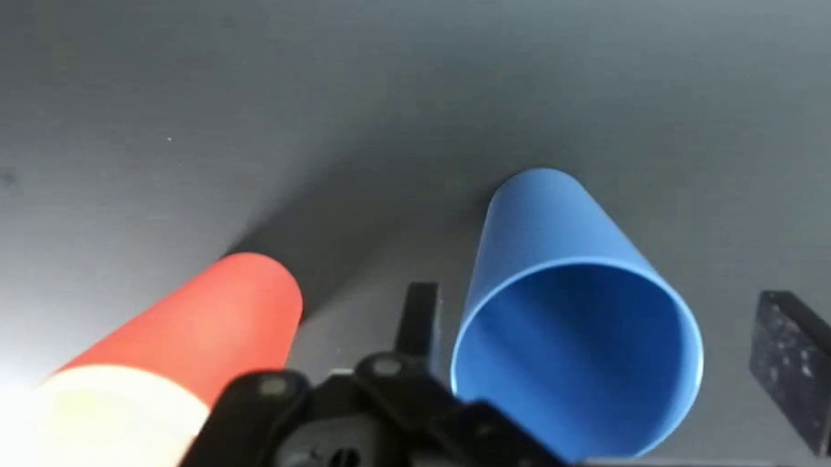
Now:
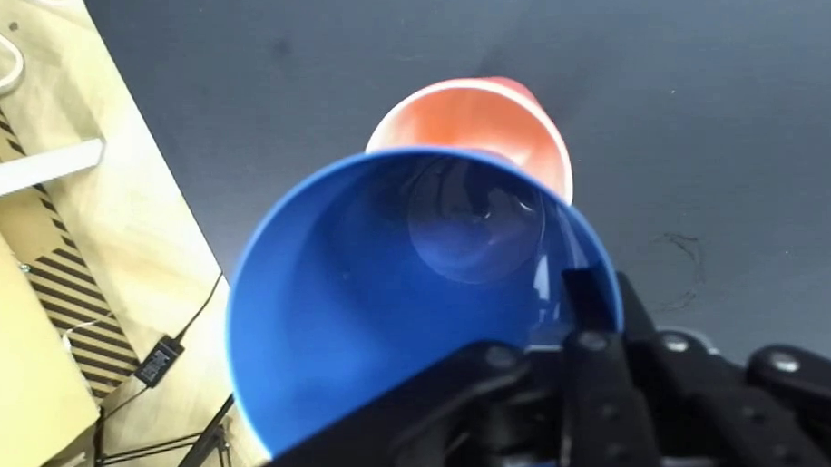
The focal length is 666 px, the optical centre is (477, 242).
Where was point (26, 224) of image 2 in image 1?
out of view
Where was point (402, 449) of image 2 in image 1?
on the gripper
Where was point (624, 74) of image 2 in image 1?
[394, 275]
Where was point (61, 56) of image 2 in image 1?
out of view
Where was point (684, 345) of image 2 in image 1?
on the gripper
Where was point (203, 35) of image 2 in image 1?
out of view
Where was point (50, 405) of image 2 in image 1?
out of view
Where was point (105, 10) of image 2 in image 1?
out of view
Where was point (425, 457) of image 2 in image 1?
on the gripper
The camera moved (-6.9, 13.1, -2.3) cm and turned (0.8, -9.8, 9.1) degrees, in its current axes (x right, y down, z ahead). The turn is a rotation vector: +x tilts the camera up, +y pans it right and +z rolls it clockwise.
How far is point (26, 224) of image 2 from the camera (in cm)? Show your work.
Same point in image 1: out of view, so can't triangulate
Estimated depth ~ 125.2 cm
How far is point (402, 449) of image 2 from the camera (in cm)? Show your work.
Same point in image 1: it moves with the camera, so can't triangulate
Estimated depth ~ 9.6 cm
